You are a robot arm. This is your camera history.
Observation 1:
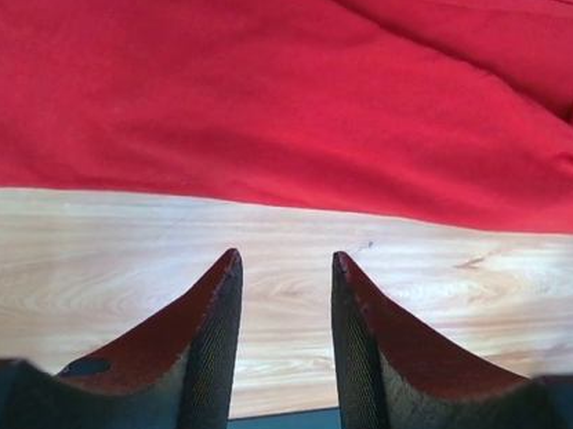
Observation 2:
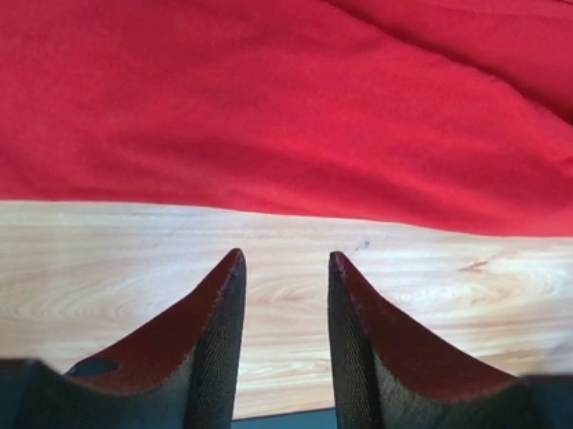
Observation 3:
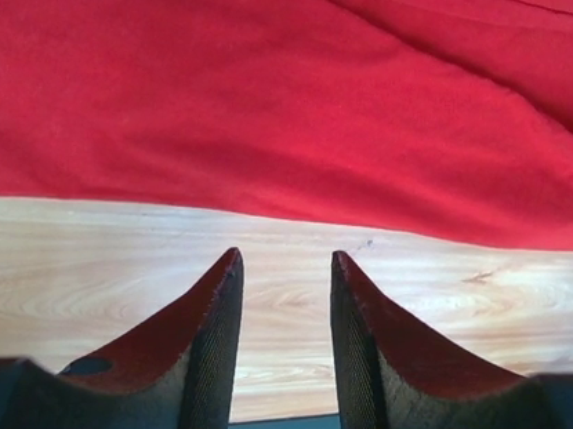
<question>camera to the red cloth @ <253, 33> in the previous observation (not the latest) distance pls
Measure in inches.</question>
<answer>8.0</answer>
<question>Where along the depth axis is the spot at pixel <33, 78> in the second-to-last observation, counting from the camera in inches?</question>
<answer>7.7</answer>
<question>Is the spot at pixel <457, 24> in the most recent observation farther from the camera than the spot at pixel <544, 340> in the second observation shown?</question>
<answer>No</answer>
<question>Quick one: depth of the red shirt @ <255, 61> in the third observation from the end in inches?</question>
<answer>8.9</answer>
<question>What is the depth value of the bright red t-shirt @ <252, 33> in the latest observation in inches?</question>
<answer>7.9</answer>
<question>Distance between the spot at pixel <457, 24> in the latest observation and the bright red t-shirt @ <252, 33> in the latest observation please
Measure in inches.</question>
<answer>3.5</answer>
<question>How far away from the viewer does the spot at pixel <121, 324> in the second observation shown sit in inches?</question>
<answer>12.8</answer>
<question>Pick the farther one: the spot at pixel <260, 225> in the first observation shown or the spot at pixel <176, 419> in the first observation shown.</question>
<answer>spot at pixel <260, 225> in the first observation shown</answer>
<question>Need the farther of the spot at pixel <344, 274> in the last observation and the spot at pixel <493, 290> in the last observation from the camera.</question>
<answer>spot at pixel <493, 290> in the last observation</answer>
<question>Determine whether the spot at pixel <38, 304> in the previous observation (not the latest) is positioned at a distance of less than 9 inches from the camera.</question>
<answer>No</answer>
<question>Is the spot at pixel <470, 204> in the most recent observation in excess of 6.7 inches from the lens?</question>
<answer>Yes</answer>
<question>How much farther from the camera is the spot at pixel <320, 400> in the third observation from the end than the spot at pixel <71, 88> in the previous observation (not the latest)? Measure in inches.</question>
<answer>11.5</answer>
